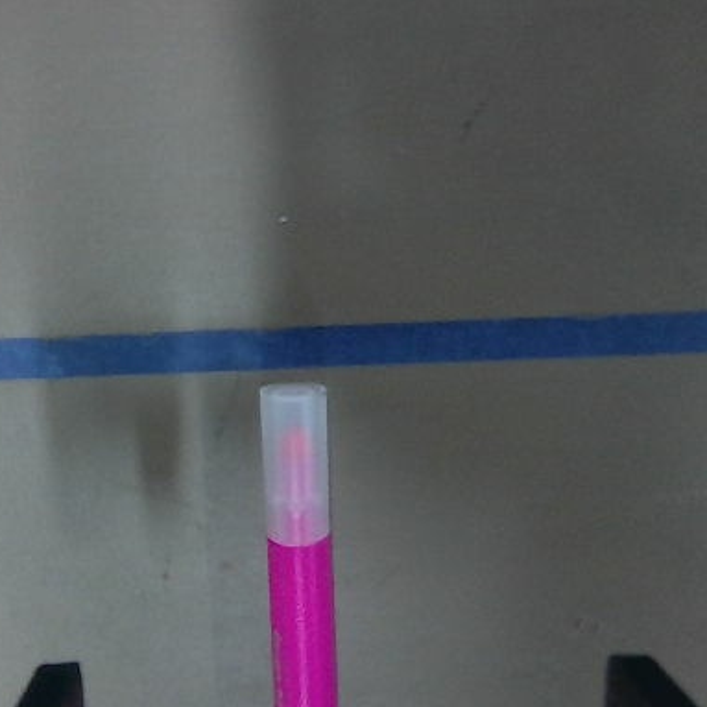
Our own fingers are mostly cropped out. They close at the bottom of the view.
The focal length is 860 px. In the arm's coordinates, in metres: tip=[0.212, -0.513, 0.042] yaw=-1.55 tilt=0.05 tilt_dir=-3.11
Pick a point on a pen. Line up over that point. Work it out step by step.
Pen: pixel (290, 412)
Spot straight below the gripper: (325, 581)
Error right in the picture ≈ -0.007 m
Error up in the picture ≈ 0.041 m
Picture right, in the arm's axes = (cos(yaw), sin(yaw)) = (cos(-1.55), sin(-1.55)) = (0.021, -1.000)
Picture up, in the arm's axes = (-sin(yaw), cos(yaw)) = (1.000, 0.021)
Move = error right × picture right + error up × picture up = -0.007 × (0.021, -1.000) + 0.041 × (1.000, 0.021) = (0.041, 0.008) m
New position = tip + move = (0.212, -0.513) + (0.041, 0.008) = (0.253, -0.505) m
Distance to move = √(0.041² + 0.008²) = 0.042 m
Already lined up (within 0.02 m)? 0.042 ≥ 0.02, so no
